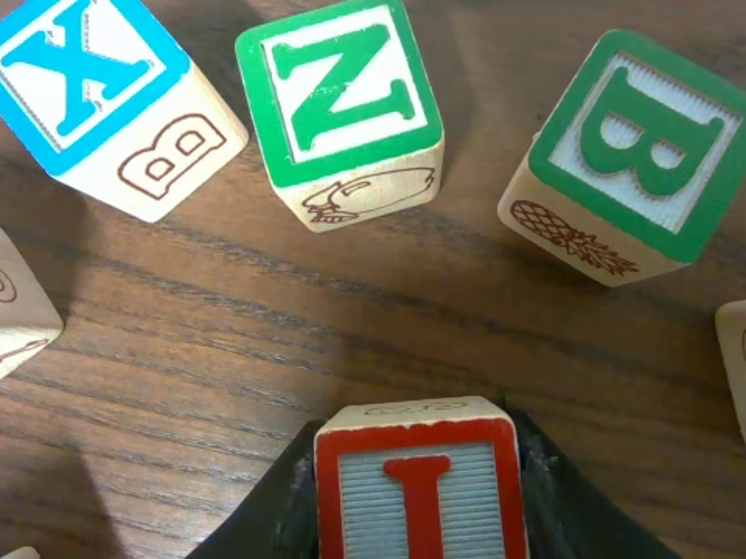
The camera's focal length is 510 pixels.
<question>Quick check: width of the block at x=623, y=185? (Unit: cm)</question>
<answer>Looks like 3.1cm.</answer>
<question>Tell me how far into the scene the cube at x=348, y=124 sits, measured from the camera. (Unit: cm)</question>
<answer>It's 8.4cm away.</answer>
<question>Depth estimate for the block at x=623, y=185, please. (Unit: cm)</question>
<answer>Close to 8.1cm.</answer>
